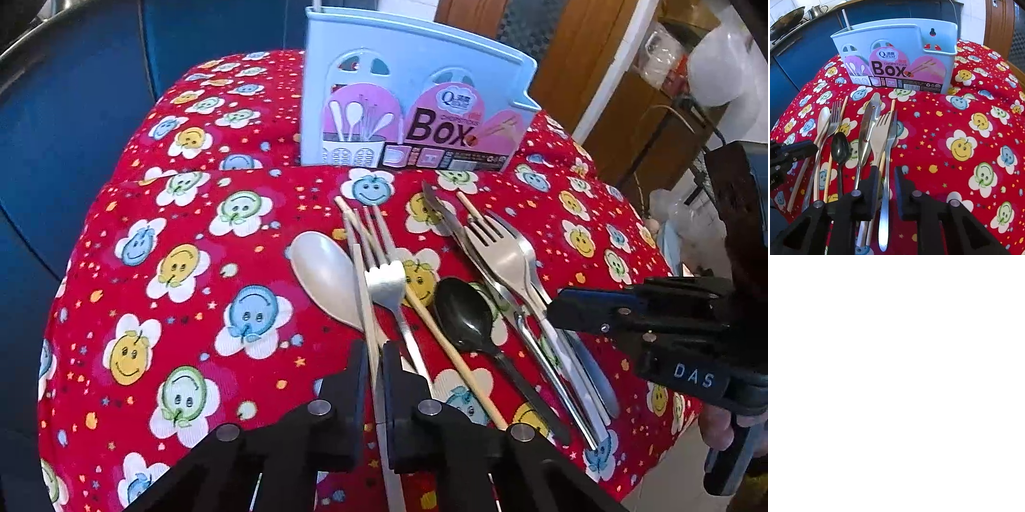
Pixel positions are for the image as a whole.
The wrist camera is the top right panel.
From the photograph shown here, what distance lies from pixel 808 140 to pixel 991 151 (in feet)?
0.81

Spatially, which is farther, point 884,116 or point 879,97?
point 879,97

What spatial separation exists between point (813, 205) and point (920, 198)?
71 mm

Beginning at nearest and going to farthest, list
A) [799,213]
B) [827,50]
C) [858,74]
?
[799,213] → [858,74] → [827,50]

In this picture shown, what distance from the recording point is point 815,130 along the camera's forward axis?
180 mm

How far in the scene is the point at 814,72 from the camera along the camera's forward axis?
1.726 ft

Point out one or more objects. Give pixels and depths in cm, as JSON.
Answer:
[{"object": "red smiley-print cloth", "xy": [966, 118], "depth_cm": 15.1}, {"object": "steel fork", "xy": [879, 137], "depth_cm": 14.8}]

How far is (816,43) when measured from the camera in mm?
425

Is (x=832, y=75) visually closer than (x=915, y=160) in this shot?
No

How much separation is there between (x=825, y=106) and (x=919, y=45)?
0.618 feet

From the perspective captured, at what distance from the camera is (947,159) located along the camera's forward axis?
0.416ft

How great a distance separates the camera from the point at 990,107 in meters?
0.15

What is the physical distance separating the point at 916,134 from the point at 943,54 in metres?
0.11

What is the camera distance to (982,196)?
96 millimetres

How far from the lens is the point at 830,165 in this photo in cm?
14.0

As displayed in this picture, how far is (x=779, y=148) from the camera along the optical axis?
112mm

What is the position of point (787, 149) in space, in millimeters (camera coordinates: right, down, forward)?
(-140, 24, 112)

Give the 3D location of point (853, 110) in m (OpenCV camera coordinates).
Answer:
(-0.068, -0.027, 0.188)
